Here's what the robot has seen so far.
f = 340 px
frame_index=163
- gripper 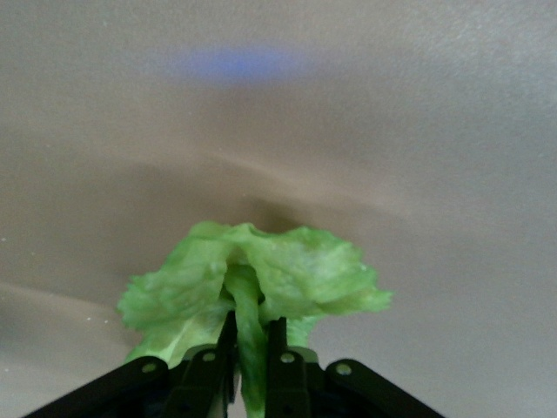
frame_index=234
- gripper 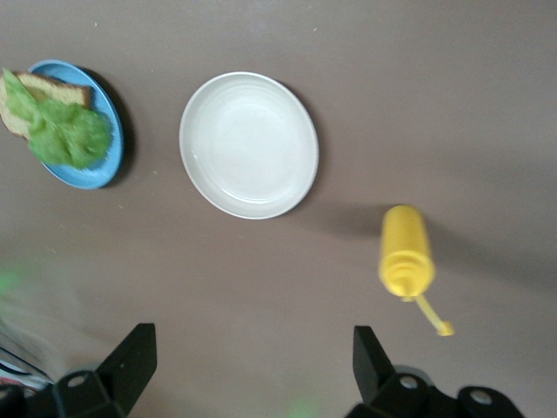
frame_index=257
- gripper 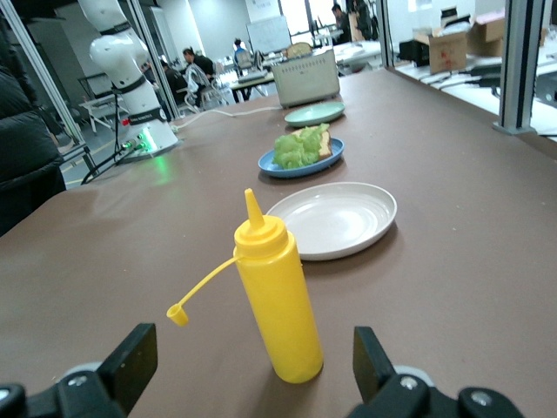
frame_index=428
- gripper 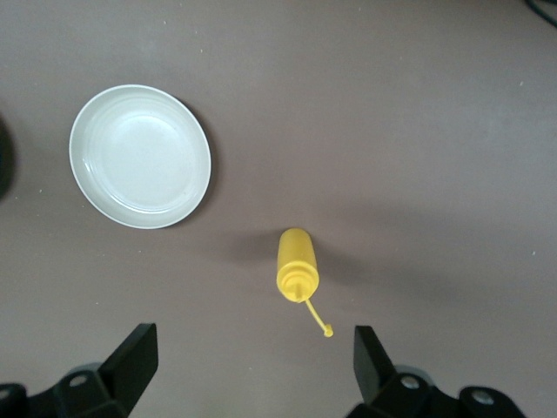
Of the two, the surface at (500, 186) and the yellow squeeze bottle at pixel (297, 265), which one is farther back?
the surface at (500, 186)
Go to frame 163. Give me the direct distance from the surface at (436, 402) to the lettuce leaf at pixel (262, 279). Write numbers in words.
fifteen centimetres
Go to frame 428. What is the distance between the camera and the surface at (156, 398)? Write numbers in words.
sixty centimetres
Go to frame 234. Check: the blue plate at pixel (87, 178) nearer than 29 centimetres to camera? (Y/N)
N
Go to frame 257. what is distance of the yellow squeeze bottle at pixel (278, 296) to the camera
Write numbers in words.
twenty-four centimetres
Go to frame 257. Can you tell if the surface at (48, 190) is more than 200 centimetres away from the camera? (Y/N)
N
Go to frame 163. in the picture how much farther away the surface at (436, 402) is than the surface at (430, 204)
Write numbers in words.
seven centimetres
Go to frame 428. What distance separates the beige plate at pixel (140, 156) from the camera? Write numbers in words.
forty-eight centimetres
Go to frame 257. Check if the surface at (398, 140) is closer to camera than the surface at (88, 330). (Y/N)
N
